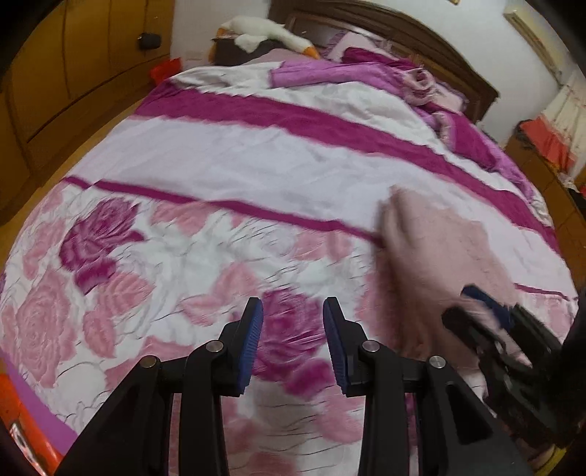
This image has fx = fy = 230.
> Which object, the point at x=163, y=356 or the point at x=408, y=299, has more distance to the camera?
the point at x=408, y=299
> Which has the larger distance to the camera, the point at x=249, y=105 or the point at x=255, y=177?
the point at x=249, y=105
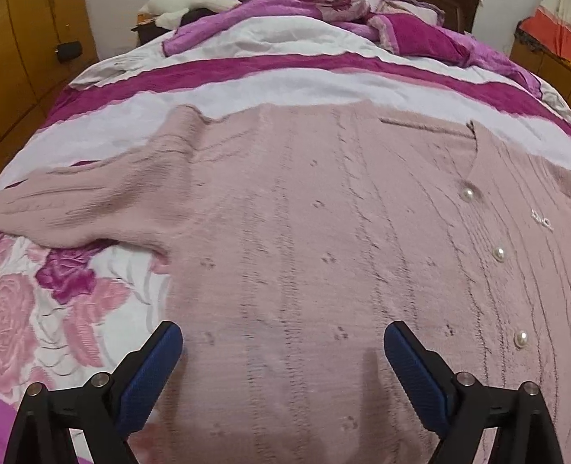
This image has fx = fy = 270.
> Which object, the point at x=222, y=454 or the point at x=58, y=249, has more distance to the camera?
the point at x=58, y=249
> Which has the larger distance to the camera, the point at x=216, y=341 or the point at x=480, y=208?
the point at x=480, y=208
